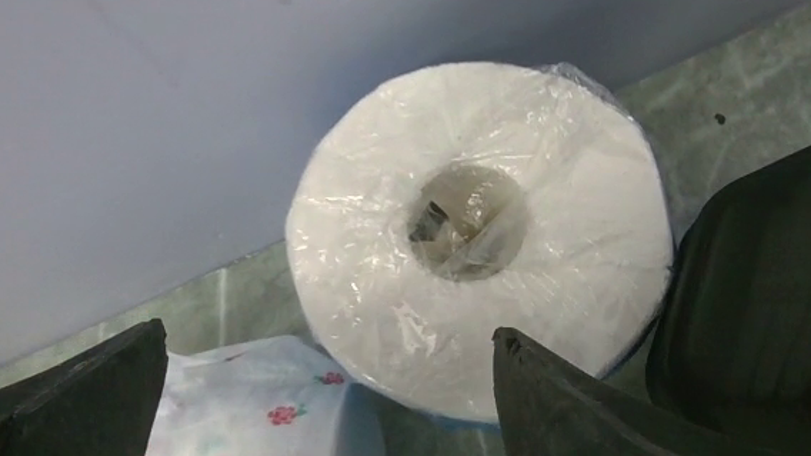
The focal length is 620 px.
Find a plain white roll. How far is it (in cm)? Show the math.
Position in the image: (477, 220)
Endpoints: (305, 312), (653, 157)
Size in pixels = sqrt((653 - 305)^2 + (312 - 157)^2) = 381 px
Real size: about 10.6 cm
Depth = focal length * real size / size in pixels = 620 * 10.6 / 381 = 17.2 cm
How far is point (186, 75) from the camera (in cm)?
18.8
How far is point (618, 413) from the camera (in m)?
0.091
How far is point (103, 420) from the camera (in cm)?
11.4
